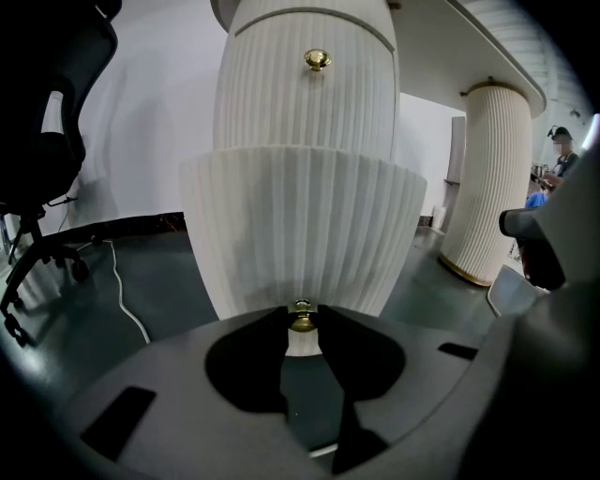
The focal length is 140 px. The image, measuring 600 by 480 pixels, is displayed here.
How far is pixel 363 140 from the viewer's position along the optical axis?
140 mm

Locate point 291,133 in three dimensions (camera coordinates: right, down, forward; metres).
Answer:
(-0.010, -0.112, 0.127)

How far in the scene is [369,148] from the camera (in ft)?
0.486

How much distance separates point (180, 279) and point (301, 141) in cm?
41.0

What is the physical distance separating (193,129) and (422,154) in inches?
47.97

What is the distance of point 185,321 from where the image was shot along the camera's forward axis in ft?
0.671

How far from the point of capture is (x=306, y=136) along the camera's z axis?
0.421 ft

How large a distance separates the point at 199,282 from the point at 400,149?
1.065 meters

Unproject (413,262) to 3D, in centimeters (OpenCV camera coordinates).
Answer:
(43.1, 8.5, 45.3)

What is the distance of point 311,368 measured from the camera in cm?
16.6

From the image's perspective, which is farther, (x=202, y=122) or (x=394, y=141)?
(x=202, y=122)

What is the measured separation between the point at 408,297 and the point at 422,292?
66 mm

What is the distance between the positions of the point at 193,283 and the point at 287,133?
0.371 m

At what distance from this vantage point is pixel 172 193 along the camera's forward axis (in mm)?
455

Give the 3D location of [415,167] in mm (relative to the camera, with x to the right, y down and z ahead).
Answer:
(718, -456, 683)

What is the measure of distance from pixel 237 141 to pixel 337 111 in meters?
0.120

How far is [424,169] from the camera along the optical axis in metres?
0.703

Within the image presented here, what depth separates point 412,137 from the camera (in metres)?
0.592

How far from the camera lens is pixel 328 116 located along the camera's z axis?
0.395 ft
